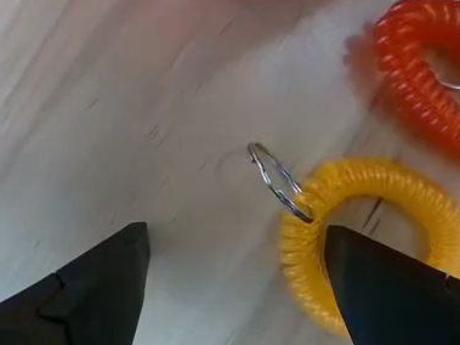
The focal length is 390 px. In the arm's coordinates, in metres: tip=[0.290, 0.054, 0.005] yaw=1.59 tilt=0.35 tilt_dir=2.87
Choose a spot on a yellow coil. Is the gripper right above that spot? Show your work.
Yellow coil: at (348, 177)
Going straight down, the gripper lands at: (235, 247)
Offset right in the image ≈ 0.027 m
Offset up in the image ≈ 0.019 m
Image right, in the arm's axes = (cos(yaw), sin(yaw)) = (cos(1.59), sin(1.59)) = (-0.019, 1.000)
Image up, in the arm's axes = (-sin(yaw), cos(yaw)) = (-1.000, -0.019)
Move = offset right × image right + offset up × image up = 0.027 × (-0.019, 1.000) + 0.019 × (-1.000, -0.019) = (-0.020, 0.027) m
Target = tip + move = (0.290, 0.054) + (-0.020, 0.027) = (0.270, 0.081) m
Length of the move = √((-0.020)² + 0.027²) = 0.034 m
Lined up (within 0.02 m)? 0.034 ≥ 0.02, so no
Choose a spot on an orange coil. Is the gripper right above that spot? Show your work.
Orange coil: at (427, 22)
Going straight down, the gripper lands at: (235, 247)
Offset right in the image ≈ 0.043 m
Offset up in the image ≈ 0.057 m
Image right, in the arm's axes = (cos(yaw), sin(yaw)) = (cos(1.59), sin(1.59)) = (-0.019, 1.000)
Image up, in the arm's axes = (-sin(yaw), cos(yaw)) = (-1.000, -0.019)
Move = offset right × image right + offset up × image up = 0.043 × (-0.019, 1.000) + 0.057 × (-1.000, -0.019) = (-0.058, 0.042) m
Target = tip + move = (0.290, 0.054) + (-0.058, 0.042) = (0.232, 0.096) m
Length of the move = √((-0.058)² + 0.042²) = 0.072 m
Lined up (within 0.02 m)? 0.072 ≥ 0.02, so no
